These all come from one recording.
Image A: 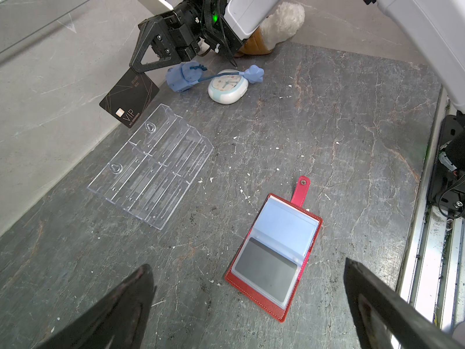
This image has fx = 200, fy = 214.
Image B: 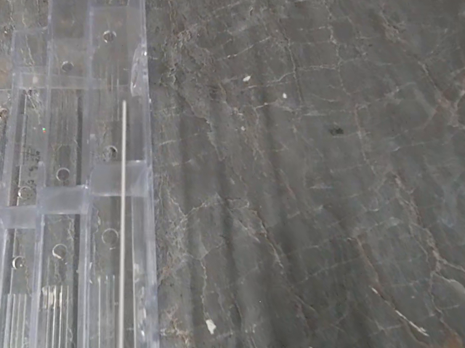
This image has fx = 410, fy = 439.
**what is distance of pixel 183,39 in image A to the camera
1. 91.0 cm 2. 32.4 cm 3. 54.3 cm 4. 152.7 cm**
2

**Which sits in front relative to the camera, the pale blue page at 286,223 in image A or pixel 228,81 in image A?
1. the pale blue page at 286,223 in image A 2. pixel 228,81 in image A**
1

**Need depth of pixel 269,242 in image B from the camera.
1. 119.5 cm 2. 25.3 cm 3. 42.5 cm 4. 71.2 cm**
2

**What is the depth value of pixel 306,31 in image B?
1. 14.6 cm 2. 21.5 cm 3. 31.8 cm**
3

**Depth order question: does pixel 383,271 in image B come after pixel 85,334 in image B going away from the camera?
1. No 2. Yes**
2

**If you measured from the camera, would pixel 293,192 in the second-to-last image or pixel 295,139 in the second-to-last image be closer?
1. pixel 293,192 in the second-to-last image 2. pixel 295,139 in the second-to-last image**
1

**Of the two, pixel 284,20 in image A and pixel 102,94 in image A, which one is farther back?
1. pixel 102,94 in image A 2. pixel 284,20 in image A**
1

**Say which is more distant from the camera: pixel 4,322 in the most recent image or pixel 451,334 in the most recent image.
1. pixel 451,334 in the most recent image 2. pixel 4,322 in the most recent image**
1

